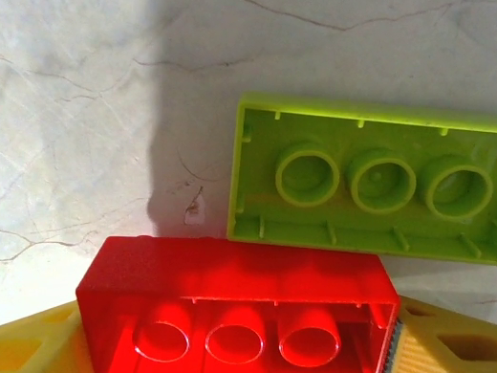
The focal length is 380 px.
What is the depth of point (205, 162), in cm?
9.2
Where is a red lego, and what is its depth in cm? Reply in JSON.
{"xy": [203, 317], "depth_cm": 8.2}
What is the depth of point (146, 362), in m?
0.09
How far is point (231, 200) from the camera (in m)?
0.08
